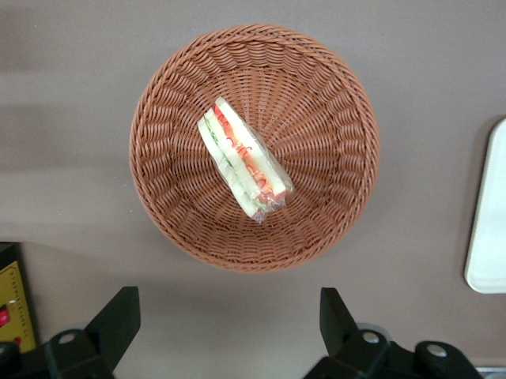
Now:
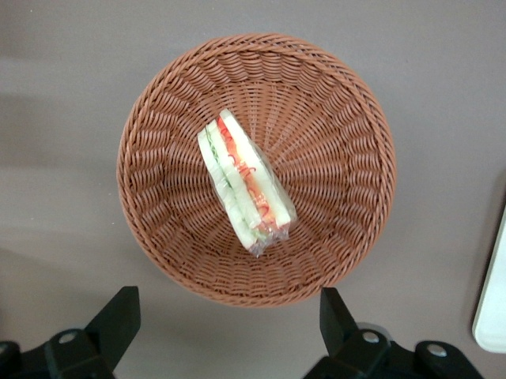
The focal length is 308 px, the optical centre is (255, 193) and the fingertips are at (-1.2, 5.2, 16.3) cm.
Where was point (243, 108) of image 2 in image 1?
[236, 94]
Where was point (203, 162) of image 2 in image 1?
[205, 147]
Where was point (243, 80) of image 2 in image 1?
[233, 68]
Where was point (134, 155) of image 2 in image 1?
[143, 147]
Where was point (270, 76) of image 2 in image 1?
[257, 63]
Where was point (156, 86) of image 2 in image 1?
[156, 83]
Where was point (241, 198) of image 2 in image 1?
[241, 174]
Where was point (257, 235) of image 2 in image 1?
[258, 204]
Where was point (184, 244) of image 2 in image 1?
[196, 222]
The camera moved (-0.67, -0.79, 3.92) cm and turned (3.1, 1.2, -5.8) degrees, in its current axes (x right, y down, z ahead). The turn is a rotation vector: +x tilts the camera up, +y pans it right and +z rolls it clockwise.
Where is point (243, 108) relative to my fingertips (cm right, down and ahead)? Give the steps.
Match in image 1: (236, 94)
Lens distortion: small
Corrected for the turn = (236, 94) rotated by (-3.1, -1.2, 5.8) degrees = (239, 110)
Parallax in x = 239 − 243 = -4 px, too small to triangulate
Depth ≈ 34.4 cm
Right of the camera = (x − centre x) × depth / focal length = (243 − 255) × 34.4 / 308 = -1.3 cm
Down from the camera = (y − centre y) × depth / focal length = (108 − 193) × 34.4 / 308 = -9.5 cm
Offset = (right, down, depth) − fingertips = (-1.3, -9.5, 34.4) − (-1.2, 5.2, 16.3) = (-0.1, -14.7, 18.1) cm
Would the fingertips close on that exact spot? no
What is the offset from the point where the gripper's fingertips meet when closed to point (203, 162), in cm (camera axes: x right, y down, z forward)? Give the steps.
Match in image 1: (205, 147)
Lens distortion: small
Corrected for the turn = (205, 147) rotated by (-3.1, -1.2, 5.8) degrees = (203, 159)
Parallax in y = 159 − 162 = -3 px, too small to triangulate
Depth ≈ 34.9 cm
Right of the camera = (x − centre x) × depth / focal length = (203 − 255) × 34.9 / 308 = -5.9 cm
Down from the camera = (y − centre y) × depth / focal length = (162 − 193) × 34.9 / 308 = -3.5 cm
Offset = (right, down, depth) − fingertips = (-5.9, -3.5, 34.9) − (-1.2, 5.2, 16.3) = (-4.7, -8.7, 18.6) cm
Would the fingertips close on that exact spot? no
